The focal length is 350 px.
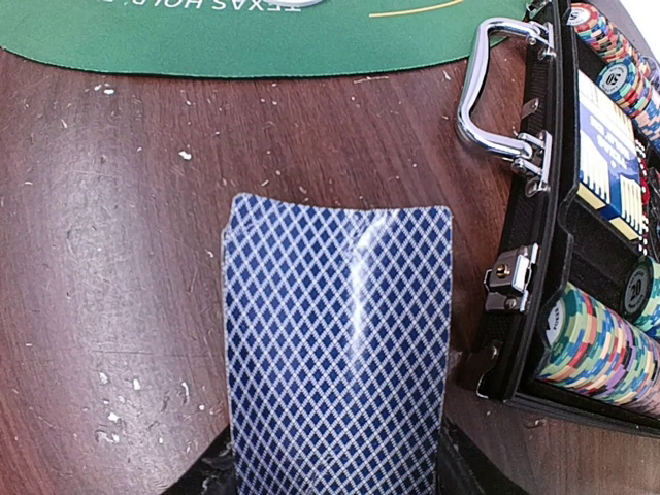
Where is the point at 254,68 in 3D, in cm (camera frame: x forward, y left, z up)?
(13.4, 3.4, 7.5)

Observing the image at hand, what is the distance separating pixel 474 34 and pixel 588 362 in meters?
0.175

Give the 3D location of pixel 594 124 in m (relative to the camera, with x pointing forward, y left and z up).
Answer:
(0.149, -0.143, 0.067)

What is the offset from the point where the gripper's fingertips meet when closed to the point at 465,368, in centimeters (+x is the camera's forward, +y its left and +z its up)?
(3.9, -5.2, 0.4)

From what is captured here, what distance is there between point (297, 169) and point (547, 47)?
0.521 ft

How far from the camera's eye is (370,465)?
0.077 m

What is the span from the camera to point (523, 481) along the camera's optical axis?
131 mm

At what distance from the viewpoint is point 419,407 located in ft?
0.262

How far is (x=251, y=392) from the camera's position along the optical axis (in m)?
0.077

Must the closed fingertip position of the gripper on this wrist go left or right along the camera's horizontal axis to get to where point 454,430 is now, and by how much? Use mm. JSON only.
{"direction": "right", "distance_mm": 29}

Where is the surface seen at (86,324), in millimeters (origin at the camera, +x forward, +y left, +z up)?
(103, 90, -29)

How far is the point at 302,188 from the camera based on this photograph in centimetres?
13.1

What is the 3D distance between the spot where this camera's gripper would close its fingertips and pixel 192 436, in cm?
5.6

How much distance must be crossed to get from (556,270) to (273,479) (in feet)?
0.376

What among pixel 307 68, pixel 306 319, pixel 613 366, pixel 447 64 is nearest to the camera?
pixel 306 319

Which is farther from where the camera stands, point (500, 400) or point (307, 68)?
point (307, 68)

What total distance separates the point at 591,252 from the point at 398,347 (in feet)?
0.470

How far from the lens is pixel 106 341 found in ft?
0.342

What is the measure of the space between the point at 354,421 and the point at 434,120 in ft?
0.432

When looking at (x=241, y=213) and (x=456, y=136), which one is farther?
(x=456, y=136)

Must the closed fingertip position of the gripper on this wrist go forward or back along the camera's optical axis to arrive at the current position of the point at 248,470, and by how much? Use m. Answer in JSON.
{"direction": "back", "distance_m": 0.019}

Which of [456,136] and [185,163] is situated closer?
[185,163]

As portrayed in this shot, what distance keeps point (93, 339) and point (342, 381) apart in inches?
3.62

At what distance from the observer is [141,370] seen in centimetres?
10.6

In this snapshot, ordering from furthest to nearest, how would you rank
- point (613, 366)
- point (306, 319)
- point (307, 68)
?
point (307, 68) → point (613, 366) → point (306, 319)

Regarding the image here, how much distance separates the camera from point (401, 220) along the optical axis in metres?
0.088

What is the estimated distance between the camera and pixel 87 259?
10.7 centimetres
